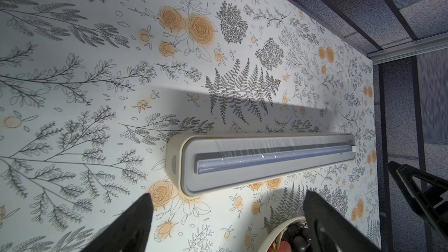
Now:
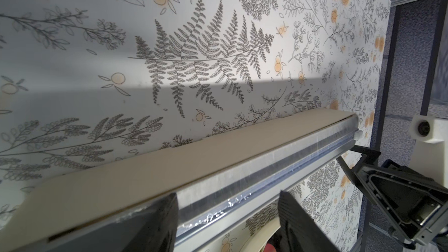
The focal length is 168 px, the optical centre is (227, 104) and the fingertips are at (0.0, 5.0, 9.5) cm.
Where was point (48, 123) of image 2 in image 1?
[163, 115]
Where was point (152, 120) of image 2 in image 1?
[208, 123]
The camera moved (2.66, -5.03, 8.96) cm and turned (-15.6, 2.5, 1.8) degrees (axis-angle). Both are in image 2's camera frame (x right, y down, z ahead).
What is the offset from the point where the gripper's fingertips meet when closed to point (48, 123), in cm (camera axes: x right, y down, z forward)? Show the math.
In image 1: (163, 115)
Lens distortion: small
With the camera's turn undone = (163, 115) rotated by (15.6, -2.5, -1.8) degrees = (153, 71)
Parallax in x = 153 − 48 = 105 px
Pixels from centre = 153 − 227 = -74 px
Depth = (focal length × move right − pixels from centre × move ahead) / parallax = (168 × 2.66 − (-74) × 8.96) / 105 = (446.88 − (-663.04)) / 105 = 1109.92 / 105 = 10.6 cm
Right of the camera = (x − centre x) × depth / focal length = (48 − 227) × 10.6 / 168 = -11.3 cm
Down from the camera = (y − centre y) × depth / focal length = (123 − 104) × 10.6 / 168 = 1.2 cm
Offset = (right, down, depth) − fingertips = (-11.3, 1.2, 10.6) − (0.0, 5.0, 9.5) = (-11.3, -3.8, 1.1) cm
Between the fingers? no
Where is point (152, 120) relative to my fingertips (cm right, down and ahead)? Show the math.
In image 1: (208, 123)
Lens distortion: small
With the camera's turn undone = (208, 123) rotated by (15.6, -2.5, -1.8) degrees = (200, 78)
Parallax in x = 200 − 152 = 48 px
Pixels from centre = 200 − 227 = -27 px
Depth = (focal length × move right − pixels from centre × move ahead) / parallax = (168 × 2.66 − (-27) × 8.96) / 48 = (446.88 − (-241.92)) / 48 = 688.8 / 48 = 14.3 cm
Right of the camera = (x − centre x) × depth / focal length = (152 − 227) × 14.3 / 168 = -6.4 cm
Down from the camera = (y − centre y) × depth / focal length = (120 − 104) × 14.3 / 168 = 1.4 cm
Offset = (right, down, depth) − fingertips = (-6.4, 1.4, 14.3) − (0.0, 5.0, 9.5) = (-6.4, -3.6, 4.8) cm
Between the fingers? no
